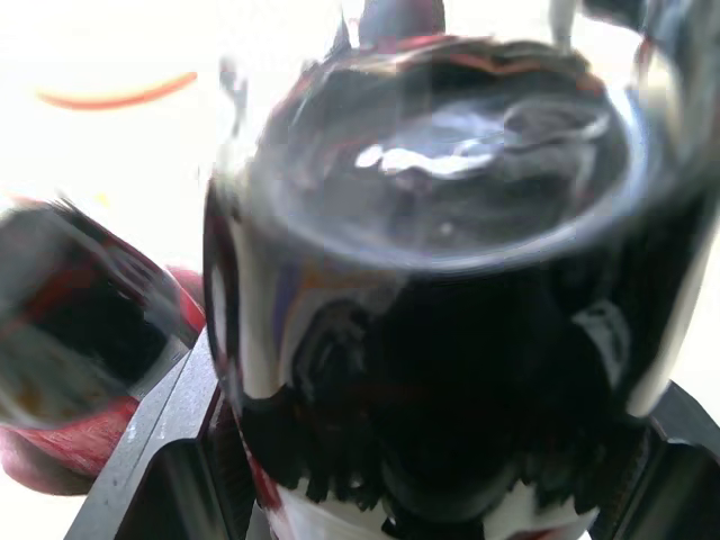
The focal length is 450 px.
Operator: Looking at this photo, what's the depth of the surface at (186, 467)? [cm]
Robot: Roughly 6.3 cm from the viewpoint.
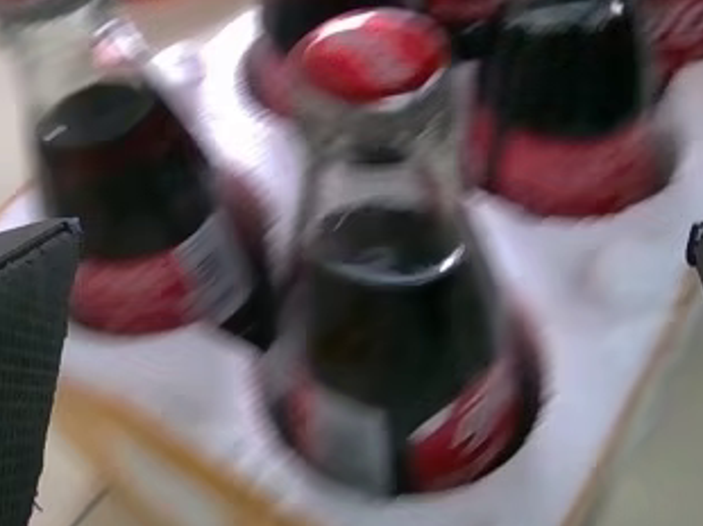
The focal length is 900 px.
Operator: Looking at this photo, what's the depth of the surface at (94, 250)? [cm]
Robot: Roughly 21.4 cm from the viewpoint.
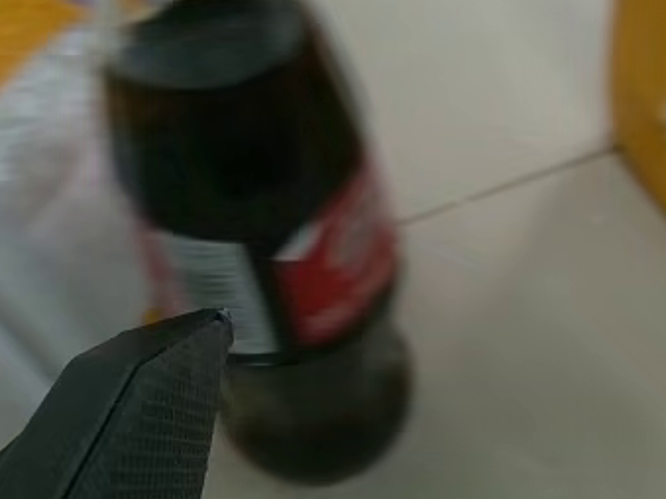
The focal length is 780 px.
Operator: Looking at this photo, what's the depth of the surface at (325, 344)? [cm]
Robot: Roughly 16.4 cm from the viewpoint.
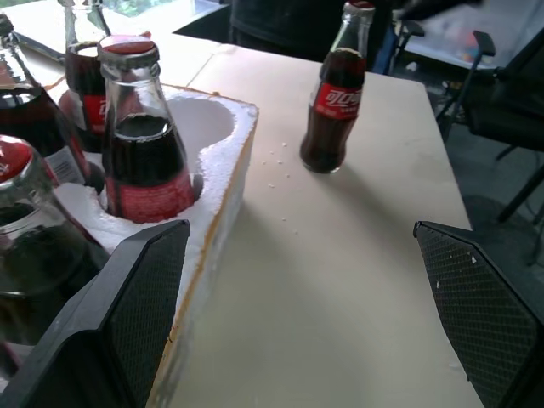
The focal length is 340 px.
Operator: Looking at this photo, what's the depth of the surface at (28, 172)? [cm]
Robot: Roughly 9.7 cm from the viewpoint.
